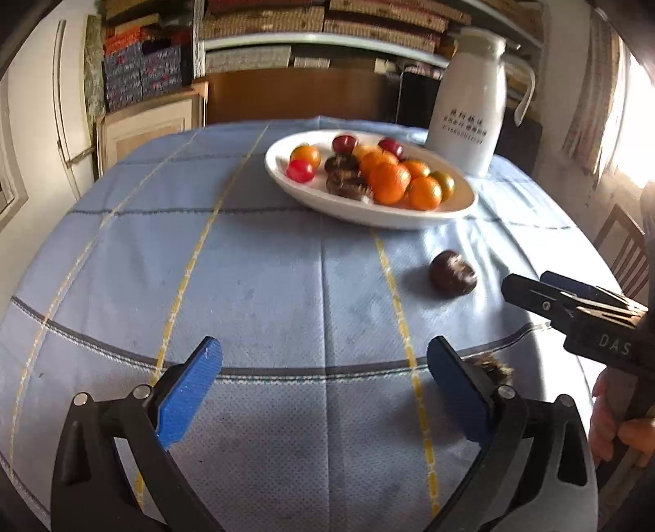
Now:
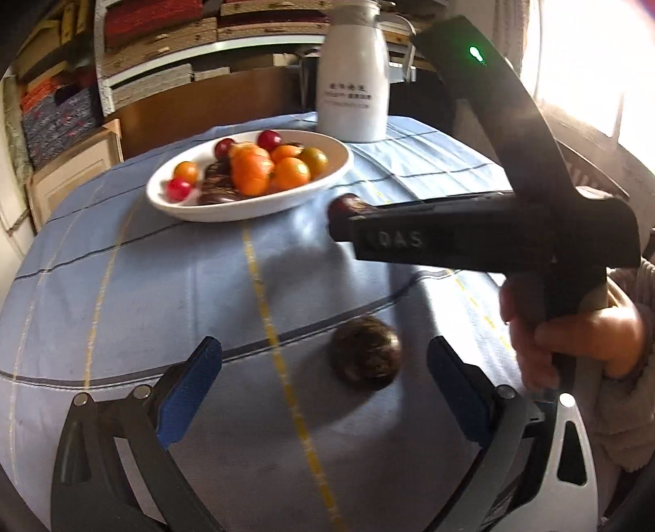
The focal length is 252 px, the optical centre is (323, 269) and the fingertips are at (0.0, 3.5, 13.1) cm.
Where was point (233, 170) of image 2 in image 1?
[367, 171]
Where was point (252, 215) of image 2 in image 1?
[388, 225]
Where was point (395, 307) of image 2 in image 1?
[509, 351]
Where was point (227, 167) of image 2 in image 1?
[355, 165]
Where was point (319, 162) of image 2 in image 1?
[448, 189]
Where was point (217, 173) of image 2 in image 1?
[344, 169]
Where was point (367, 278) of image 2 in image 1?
[488, 318]
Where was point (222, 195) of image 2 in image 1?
[362, 195]
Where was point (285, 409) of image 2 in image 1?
[417, 432]
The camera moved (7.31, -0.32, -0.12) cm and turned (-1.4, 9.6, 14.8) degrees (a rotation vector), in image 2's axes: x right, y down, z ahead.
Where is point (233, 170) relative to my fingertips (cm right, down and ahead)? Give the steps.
Same point in image 1: (367, 171)
Lens distortion: too large to triangulate
Depth by eye ≈ 23.0 cm
Right of the camera ≈ -9.1 cm
Down from the camera ≈ -10.1 cm
Offset = (right, down, depth) - fingertips = (-9.1, -10.1, 23.0) - (0.0, 3.5, 13.1) = (-9.1, -13.6, 9.9) cm
Between the fingers? no
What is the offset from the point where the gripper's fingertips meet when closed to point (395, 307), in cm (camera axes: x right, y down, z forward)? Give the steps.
Same point in image 1: (509, 351)
Lens distortion: too large to triangulate
Depth by eye ≈ 16.8 cm
Right of the camera ≈ 5.0 cm
Down from the camera ≈ 2.7 cm
Offset = (right, down, depth) - fingertips = (5.0, 2.7, 16.8) - (0.0, 3.5, 13.1) = (5.0, -0.8, 3.7) cm
Between the fingers? no
